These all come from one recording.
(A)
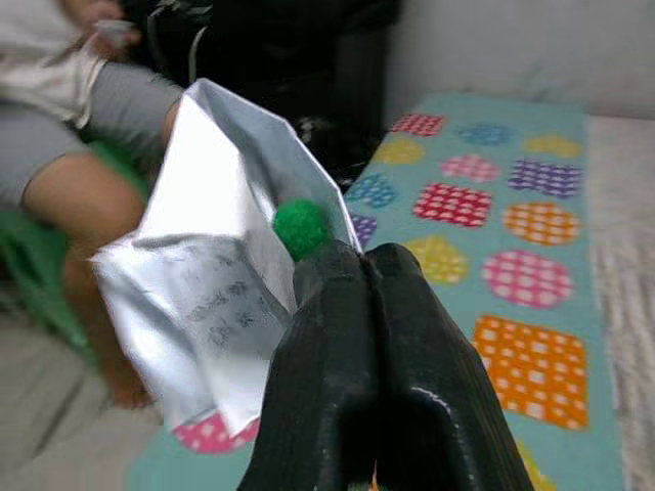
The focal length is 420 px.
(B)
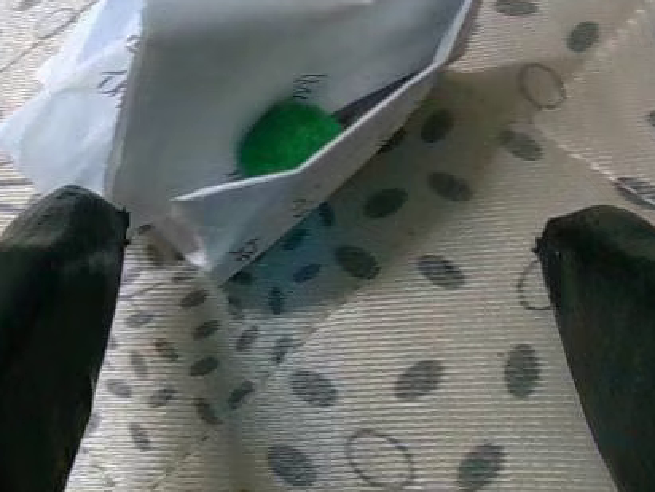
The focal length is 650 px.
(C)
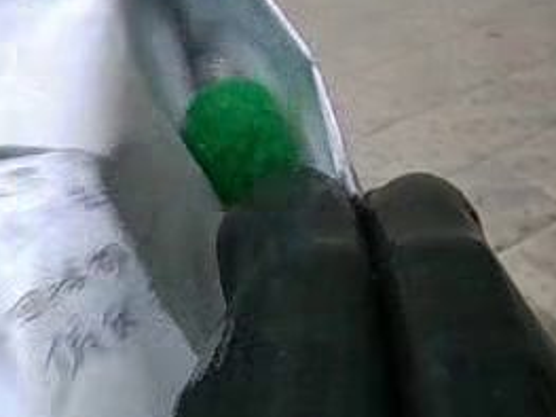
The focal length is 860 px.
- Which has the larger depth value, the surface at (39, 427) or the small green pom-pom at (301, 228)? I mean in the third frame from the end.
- That would be the surface at (39, 427).
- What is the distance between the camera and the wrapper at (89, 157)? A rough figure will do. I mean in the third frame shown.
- Depth: 10 centimeters.
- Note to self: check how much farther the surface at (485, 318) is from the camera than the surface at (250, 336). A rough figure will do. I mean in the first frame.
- Roughly 47 centimeters farther from the camera.
